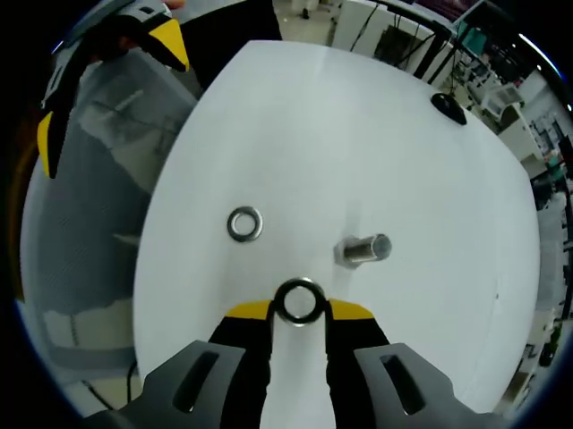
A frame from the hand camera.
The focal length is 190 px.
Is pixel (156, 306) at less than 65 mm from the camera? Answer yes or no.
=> no
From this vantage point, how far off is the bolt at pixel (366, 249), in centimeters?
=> about 12.6 cm
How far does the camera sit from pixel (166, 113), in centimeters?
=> about 19.2 cm
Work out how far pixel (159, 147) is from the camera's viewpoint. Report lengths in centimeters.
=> about 20.5 cm
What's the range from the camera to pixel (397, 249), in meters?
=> about 0.185 m
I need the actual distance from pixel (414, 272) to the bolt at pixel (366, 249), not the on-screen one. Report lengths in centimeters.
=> about 11.1 cm
